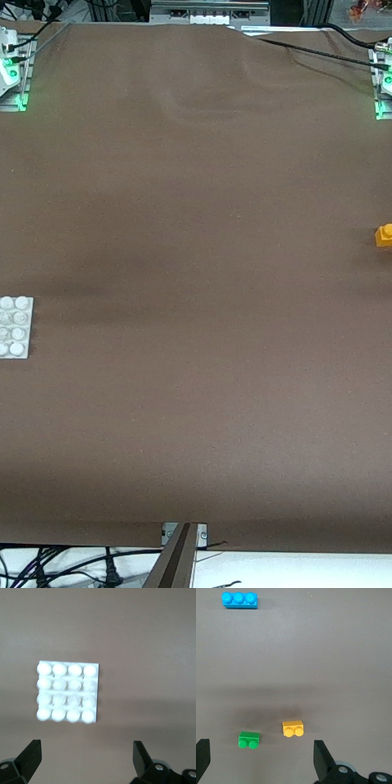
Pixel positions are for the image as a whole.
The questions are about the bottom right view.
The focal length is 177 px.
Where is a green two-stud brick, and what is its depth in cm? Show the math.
Location: (248, 739)
Opposite edges: (238, 739), (259, 741)
Apparent size = √((259 − 238)² + (741 − 739)²) = 21 px
Real size ≈ 6.4 cm
Depth = focal length × real size ÷ apparent size = 177 × 6.4 ÷ 21 = 53.9 cm
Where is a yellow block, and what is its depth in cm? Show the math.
Location: (293, 728)
Opposite edges: (282, 729), (303, 728)
Apparent size = √((303 − 282)² + (729 − 728)²) = 21 px
Real size ≈ 6.4 cm
Depth = focal length × real size ÷ apparent size = 177 × 6.4 ÷ 21 = 53.9 cm
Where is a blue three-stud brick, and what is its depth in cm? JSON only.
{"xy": [239, 600], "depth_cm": 47.3}
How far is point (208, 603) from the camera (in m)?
0.52
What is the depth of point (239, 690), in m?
0.56
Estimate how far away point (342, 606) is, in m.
0.53
